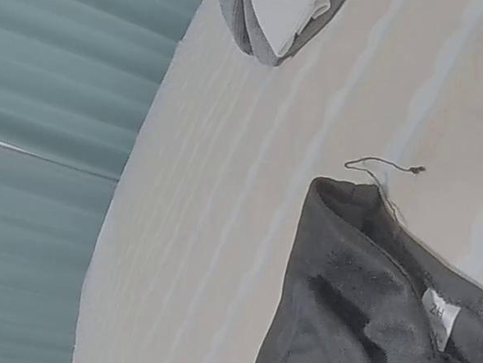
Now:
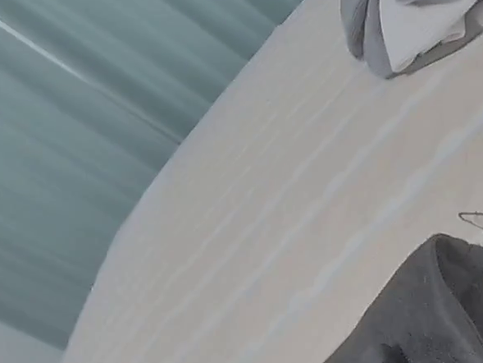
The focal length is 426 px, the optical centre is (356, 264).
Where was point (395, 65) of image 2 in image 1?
[278, 50]
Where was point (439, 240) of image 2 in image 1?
[320, 182]
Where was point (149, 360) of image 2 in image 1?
out of view
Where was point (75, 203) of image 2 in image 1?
[36, 268]
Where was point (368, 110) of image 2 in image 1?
[267, 98]
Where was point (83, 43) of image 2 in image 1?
[0, 112]
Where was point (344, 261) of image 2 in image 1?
[272, 237]
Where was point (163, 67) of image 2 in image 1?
[83, 113]
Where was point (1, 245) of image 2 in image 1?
out of view
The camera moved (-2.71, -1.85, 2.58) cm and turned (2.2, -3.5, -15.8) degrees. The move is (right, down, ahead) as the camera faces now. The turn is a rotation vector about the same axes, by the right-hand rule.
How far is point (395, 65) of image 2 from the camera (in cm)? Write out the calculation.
In image 1: (278, 50)
Lens distortion: too large to triangulate
Estimated depth ≈ 32.2 cm
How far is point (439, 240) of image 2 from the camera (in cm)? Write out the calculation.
In image 1: (320, 182)
Lens distortion: small
Without the rotation = (320, 182) rotated by (-2.2, 3.5, 15.8) degrees = (367, 196)
Disparity in x = 367 - 439 = -72 px
Pixels from centre = 367 - 356 = 11 px
Depth = (focal length · move right - pixels from centre · move ahead) / disparity = (426 · (-2.71) - 11 · 2.58) / (-72) = (-1154.46 - 28.38) / (-72) = -1182.84 / (-72) = 16.4 cm
